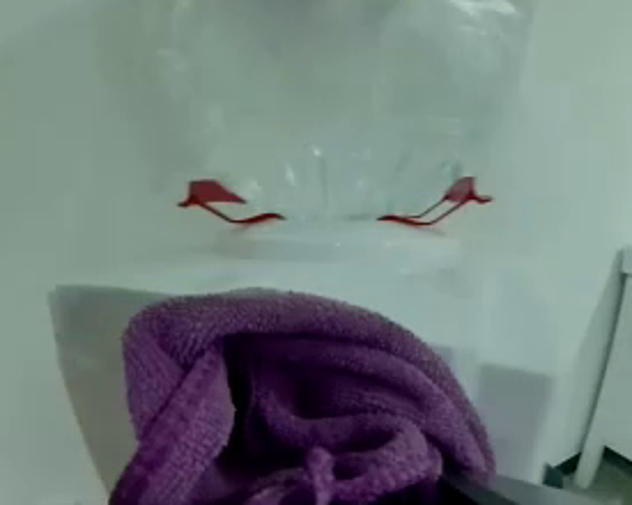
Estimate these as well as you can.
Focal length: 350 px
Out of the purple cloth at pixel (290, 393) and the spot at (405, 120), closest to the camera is the purple cloth at pixel (290, 393).
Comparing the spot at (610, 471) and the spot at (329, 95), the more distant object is the spot at (610, 471).
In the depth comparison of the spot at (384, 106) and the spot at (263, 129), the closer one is the spot at (384, 106).
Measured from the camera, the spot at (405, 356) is 0.089 meters away.
